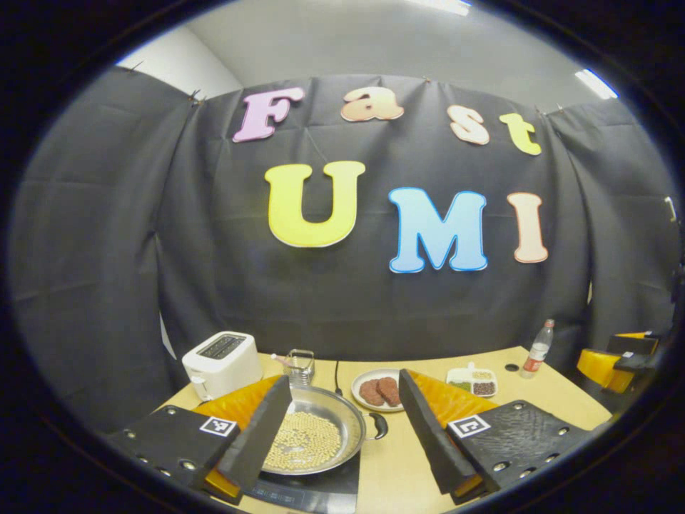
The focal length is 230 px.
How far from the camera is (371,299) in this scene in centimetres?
64.6

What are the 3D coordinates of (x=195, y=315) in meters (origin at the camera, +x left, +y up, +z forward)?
(0.523, -0.235, 0.664)

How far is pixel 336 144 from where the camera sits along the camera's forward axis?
2.031 feet

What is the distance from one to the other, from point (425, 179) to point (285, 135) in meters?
0.465

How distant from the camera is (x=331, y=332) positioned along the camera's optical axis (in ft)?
2.163

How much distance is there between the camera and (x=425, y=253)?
63.8 cm

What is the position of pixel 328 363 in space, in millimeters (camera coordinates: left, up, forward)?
(47, -395, 675)

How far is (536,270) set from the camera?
616mm

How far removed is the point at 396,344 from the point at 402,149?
690mm

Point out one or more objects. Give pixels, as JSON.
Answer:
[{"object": "induction cooktop", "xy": [318, 491]}, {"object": "pot", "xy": [312, 437]}]

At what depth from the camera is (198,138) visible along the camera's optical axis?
2.034 ft

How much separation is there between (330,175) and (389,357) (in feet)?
2.188

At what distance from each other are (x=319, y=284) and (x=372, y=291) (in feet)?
0.503

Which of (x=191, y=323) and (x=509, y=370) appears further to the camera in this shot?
(x=191, y=323)

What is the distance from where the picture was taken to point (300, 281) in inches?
25.46

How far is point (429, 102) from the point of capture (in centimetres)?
58.8

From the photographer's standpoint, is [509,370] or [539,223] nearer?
[509,370]
